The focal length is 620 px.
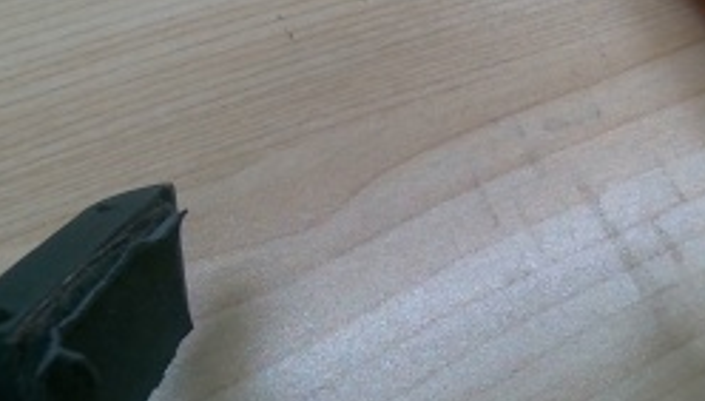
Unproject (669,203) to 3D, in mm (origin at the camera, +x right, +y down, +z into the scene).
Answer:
(60, 1, 113)

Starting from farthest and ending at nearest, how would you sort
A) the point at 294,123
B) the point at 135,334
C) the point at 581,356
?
1. the point at 294,123
2. the point at 581,356
3. the point at 135,334

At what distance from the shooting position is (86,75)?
13.6 cm

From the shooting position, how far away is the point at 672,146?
4.65 inches

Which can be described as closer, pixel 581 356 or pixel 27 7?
pixel 581 356

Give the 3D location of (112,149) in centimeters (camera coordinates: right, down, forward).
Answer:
(-4.8, -1.0, 12.8)

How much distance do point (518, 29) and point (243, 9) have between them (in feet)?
0.204

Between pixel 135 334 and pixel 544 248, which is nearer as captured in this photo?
pixel 135 334

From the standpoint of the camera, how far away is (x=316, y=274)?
11.3 cm

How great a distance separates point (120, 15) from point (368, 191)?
0.073m

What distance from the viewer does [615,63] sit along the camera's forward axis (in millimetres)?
127

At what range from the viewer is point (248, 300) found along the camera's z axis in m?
0.112

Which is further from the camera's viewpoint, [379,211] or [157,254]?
[379,211]

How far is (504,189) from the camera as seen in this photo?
11.7cm

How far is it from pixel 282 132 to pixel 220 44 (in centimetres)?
2.8

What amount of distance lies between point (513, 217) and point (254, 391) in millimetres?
55

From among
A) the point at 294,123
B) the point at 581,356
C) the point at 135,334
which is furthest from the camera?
the point at 294,123

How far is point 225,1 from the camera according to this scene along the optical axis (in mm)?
142

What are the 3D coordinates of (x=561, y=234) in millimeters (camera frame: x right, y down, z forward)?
(39, 6, 112)

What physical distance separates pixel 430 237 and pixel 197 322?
4.4cm

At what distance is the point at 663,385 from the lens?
100 mm

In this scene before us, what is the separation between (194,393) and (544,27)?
0.334ft

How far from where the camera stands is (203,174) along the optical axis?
0.123 meters
